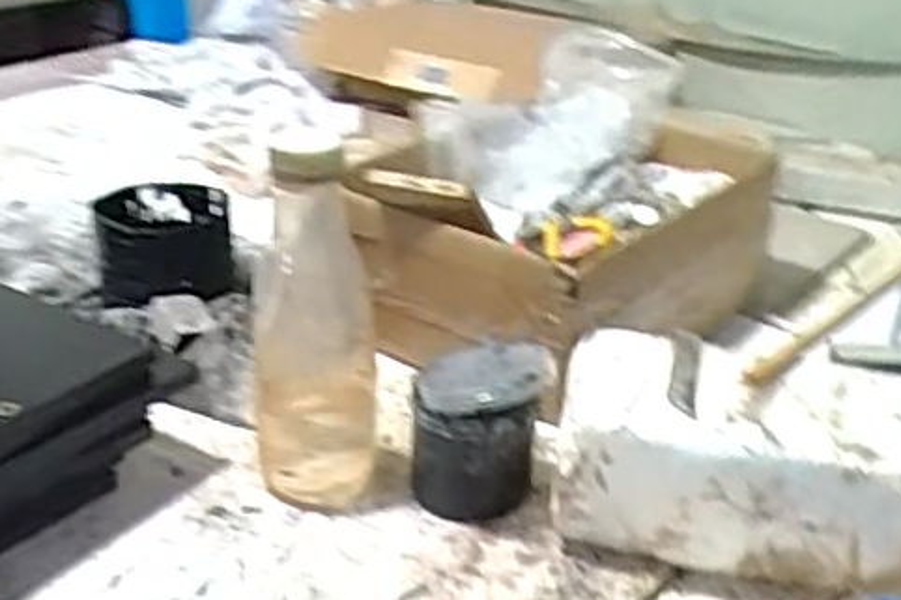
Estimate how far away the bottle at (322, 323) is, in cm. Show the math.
Edges: (320, 139), (318, 510)
Actual size ~ 22.2 cm
Apparent size = sqrt((320 - 318)**2 + (510 - 139)**2) = 371 px
Focal length ~ 1090 px
Depth = focal length * actual size / apparent size = 1090 * 22.2 / 371 = 65.2 cm
